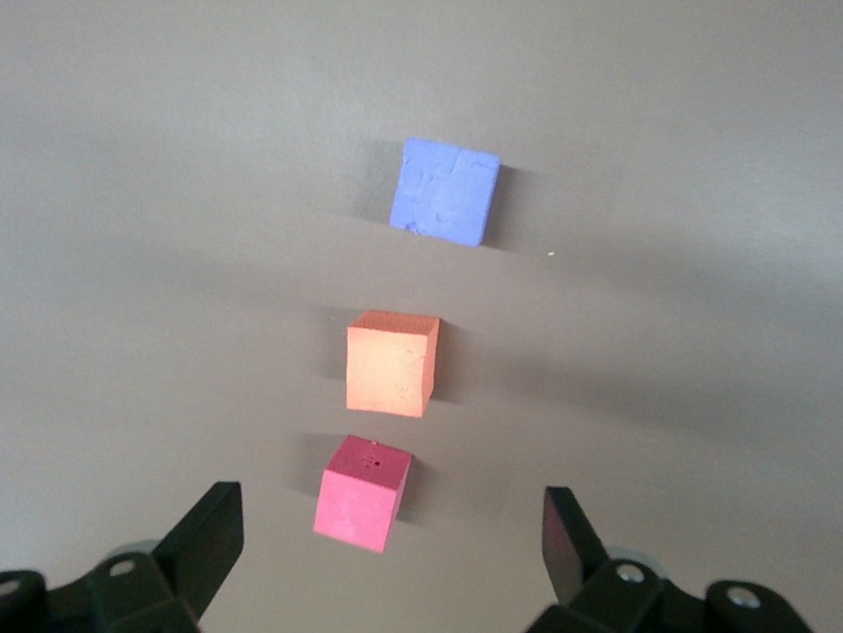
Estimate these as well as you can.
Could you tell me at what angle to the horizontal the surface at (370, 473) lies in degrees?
88
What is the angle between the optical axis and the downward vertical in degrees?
16
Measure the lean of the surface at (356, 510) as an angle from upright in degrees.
89
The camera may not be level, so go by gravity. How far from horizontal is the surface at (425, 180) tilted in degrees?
1
